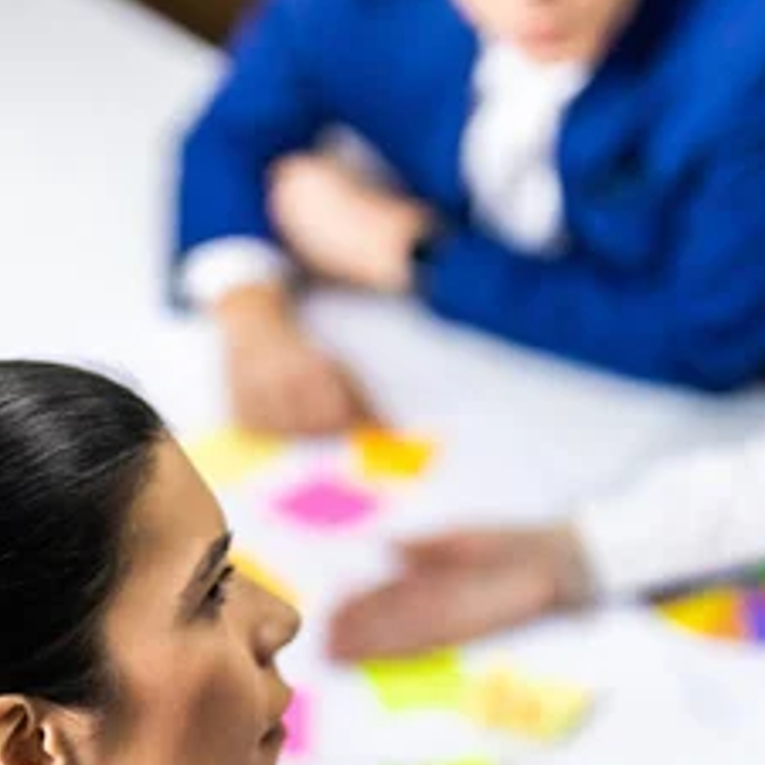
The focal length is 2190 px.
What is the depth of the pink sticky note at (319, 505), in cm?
169.2
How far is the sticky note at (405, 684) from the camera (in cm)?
152.4
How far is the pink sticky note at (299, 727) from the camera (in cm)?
148.8
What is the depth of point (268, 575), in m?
1.61
